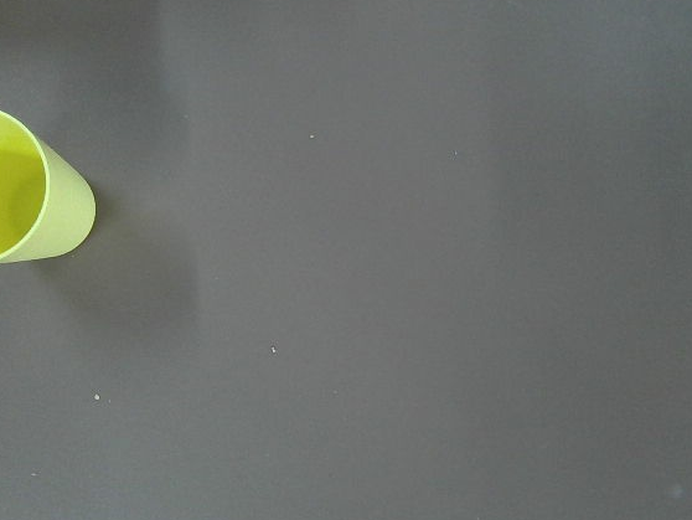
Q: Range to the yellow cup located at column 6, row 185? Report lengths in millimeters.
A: about 334 mm
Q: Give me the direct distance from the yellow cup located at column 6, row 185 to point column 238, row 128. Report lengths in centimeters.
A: about 13.7 cm
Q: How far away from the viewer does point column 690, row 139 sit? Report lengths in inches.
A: about 14.4 in
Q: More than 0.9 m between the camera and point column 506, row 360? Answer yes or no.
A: no
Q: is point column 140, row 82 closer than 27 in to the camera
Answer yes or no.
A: yes
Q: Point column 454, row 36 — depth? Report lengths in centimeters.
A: about 36.5 cm
